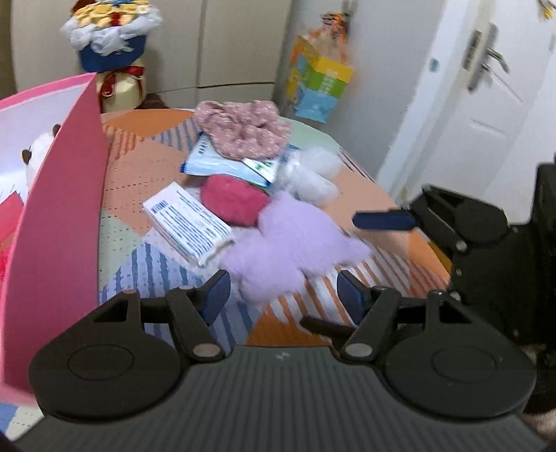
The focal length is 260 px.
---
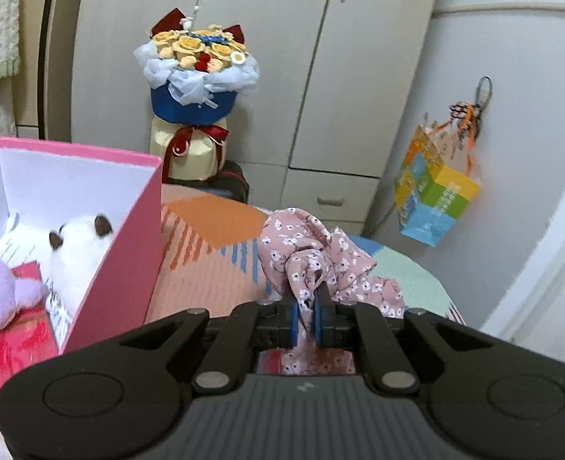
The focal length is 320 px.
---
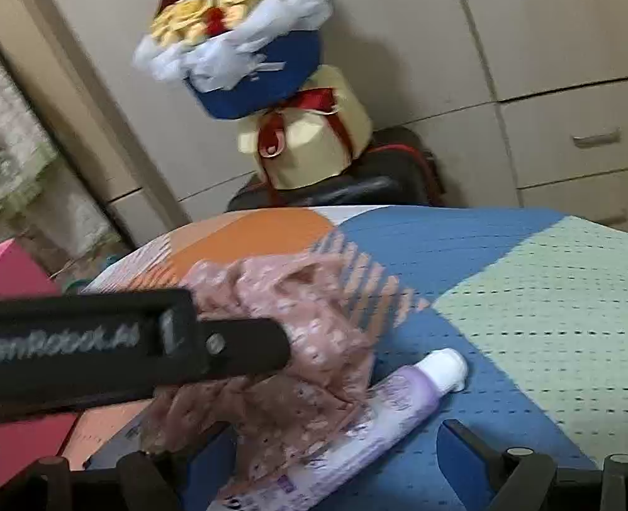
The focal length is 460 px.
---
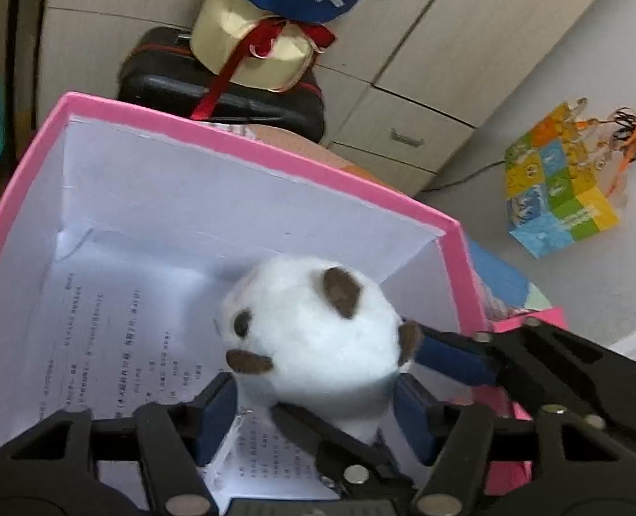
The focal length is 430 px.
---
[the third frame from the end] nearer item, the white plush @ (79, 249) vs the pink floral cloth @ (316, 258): The pink floral cloth
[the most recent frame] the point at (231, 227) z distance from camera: 8.6 inches
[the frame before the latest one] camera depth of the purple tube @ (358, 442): 5.8 inches
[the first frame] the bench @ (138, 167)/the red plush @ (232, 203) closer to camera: The red plush
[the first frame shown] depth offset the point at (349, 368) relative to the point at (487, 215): -3.5 inches
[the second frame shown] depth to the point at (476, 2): 23.2 inches
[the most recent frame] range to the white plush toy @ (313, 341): 5.3 inches
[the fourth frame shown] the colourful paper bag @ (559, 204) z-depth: 26.0 inches
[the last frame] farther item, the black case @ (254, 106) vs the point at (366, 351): The black case @ (254, 106)
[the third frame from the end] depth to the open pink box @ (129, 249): 7.3 inches
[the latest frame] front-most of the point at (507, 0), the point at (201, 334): The point at (201, 334)
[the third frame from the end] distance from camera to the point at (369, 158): 40.3 inches
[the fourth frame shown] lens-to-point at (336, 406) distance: 5.3 inches
